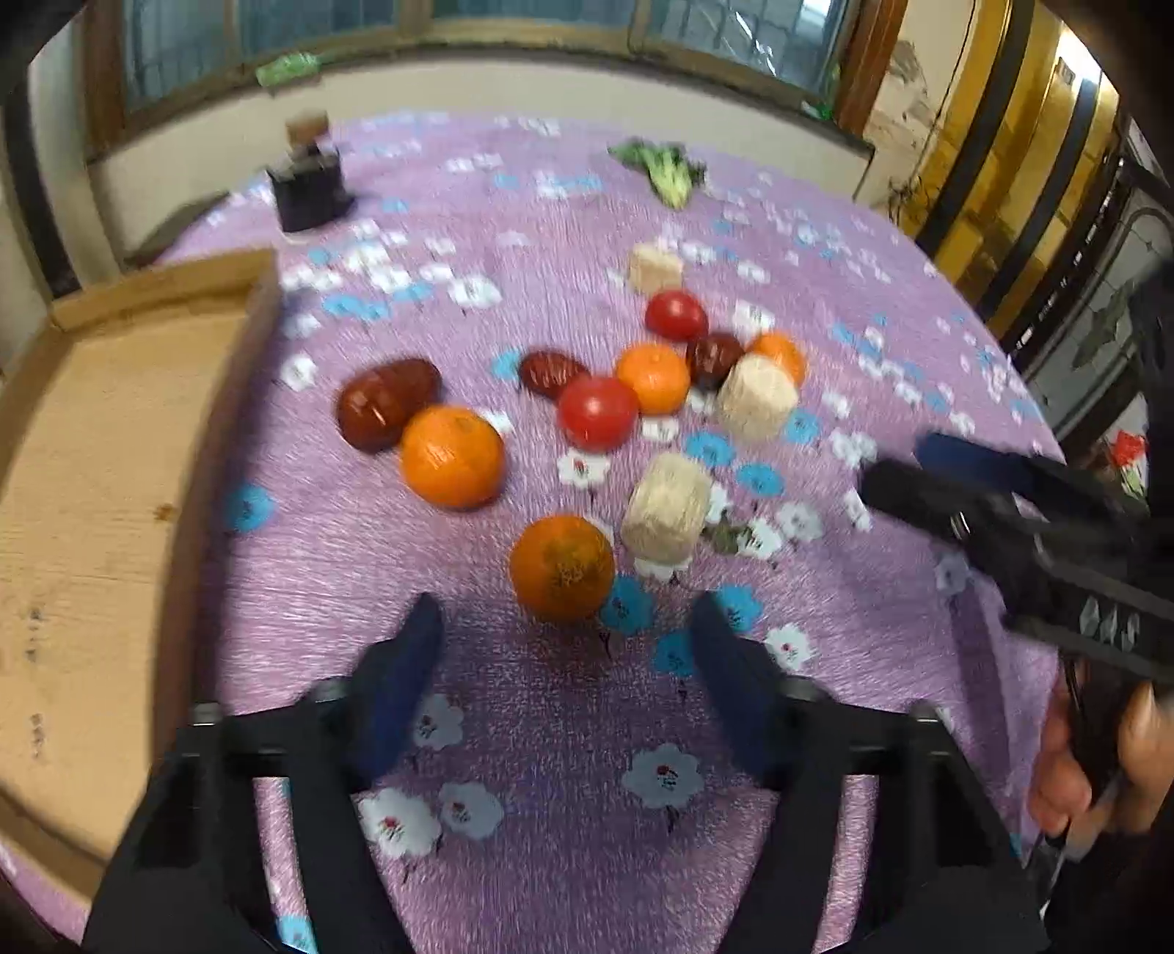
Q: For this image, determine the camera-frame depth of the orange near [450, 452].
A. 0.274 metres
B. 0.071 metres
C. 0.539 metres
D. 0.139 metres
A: D. 0.139 metres
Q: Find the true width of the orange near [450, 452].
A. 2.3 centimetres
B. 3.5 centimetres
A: B. 3.5 centimetres
